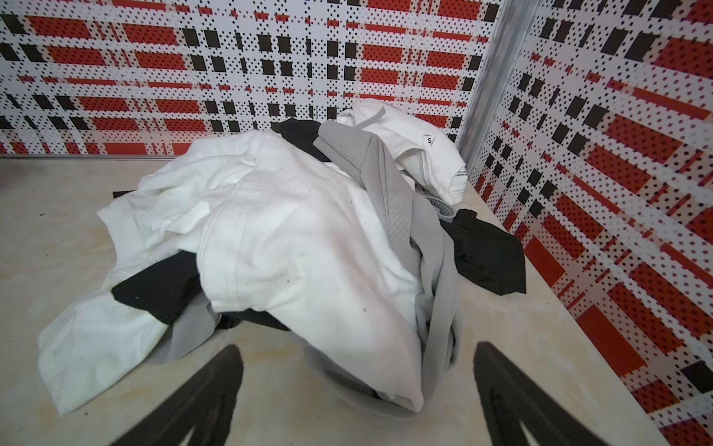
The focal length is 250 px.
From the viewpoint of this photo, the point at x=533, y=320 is 272 millimetres away.
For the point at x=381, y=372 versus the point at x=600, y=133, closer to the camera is the point at x=381, y=372.
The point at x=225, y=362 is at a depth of 87 millimetres.
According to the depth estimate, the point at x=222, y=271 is 159 millimetres from the camera.
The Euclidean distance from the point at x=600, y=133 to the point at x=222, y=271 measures 421 millimetres.
